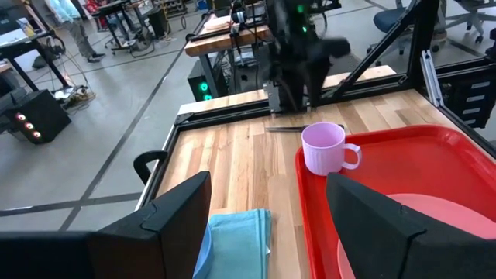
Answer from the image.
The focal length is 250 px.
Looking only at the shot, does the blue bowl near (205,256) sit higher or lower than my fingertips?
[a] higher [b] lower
b
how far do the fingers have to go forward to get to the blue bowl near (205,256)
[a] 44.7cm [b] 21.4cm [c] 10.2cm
b
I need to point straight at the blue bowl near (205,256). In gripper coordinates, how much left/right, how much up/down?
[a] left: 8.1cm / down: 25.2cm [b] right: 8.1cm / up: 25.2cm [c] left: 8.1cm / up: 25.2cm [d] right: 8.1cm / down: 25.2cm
a
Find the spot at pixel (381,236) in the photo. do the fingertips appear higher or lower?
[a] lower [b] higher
b
